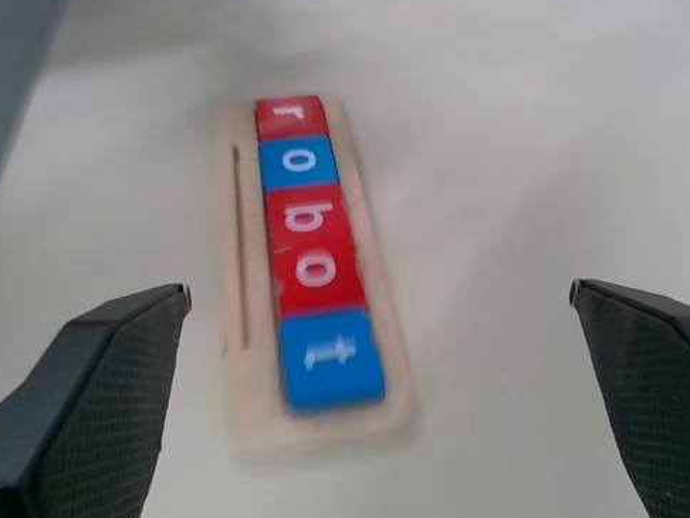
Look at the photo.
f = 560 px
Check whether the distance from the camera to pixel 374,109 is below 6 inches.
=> no
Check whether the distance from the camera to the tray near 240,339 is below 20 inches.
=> yes
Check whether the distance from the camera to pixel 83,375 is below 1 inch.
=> no
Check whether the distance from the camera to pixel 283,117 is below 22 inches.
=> yes
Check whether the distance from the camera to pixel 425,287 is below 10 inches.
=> yes
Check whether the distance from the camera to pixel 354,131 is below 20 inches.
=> yes
